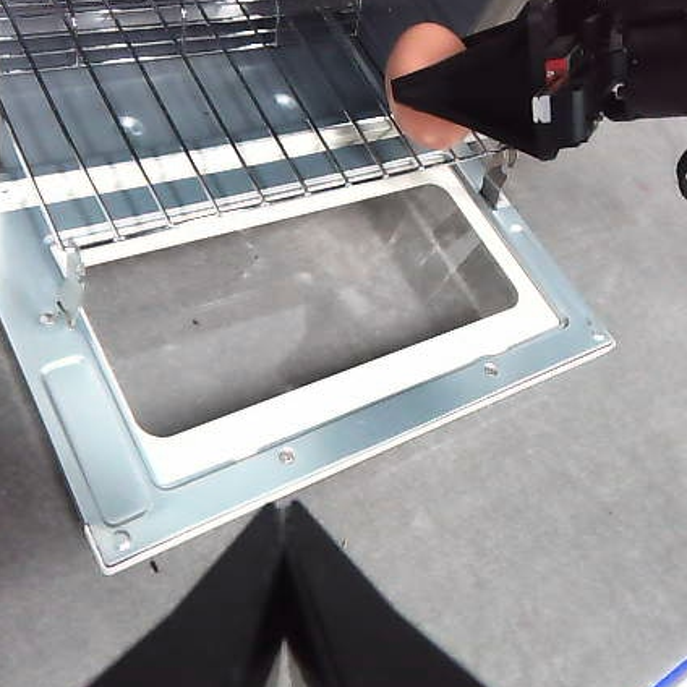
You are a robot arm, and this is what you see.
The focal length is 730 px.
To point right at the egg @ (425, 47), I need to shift 6.7cm right and 8.0cm up.
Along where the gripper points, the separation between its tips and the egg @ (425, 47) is 27.7cm.
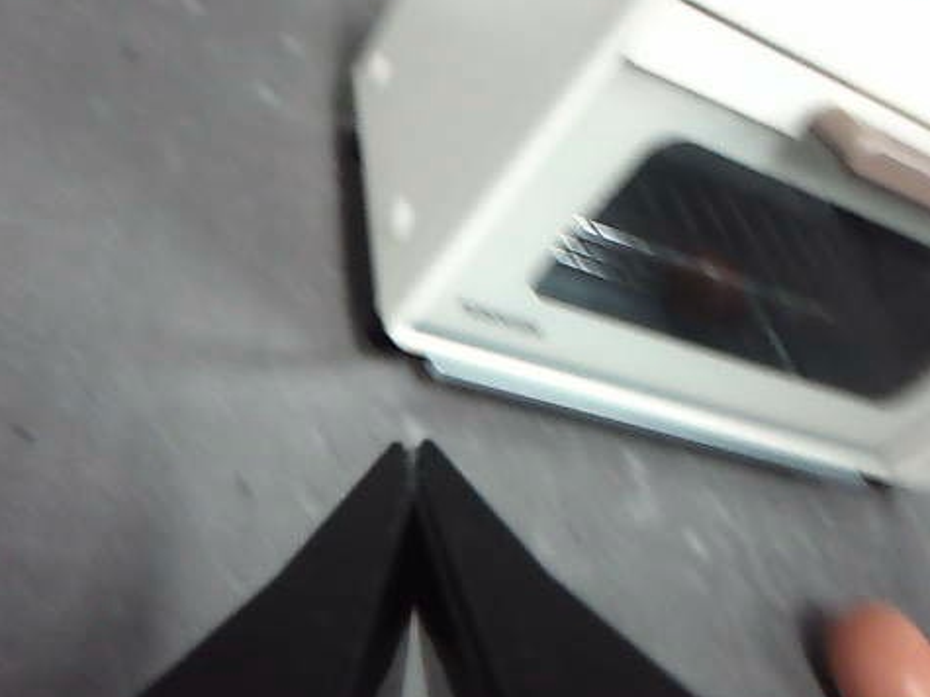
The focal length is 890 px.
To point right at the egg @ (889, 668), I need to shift 19.9cm right and 22.5cm down.
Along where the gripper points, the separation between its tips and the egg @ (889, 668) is 18.5cm.
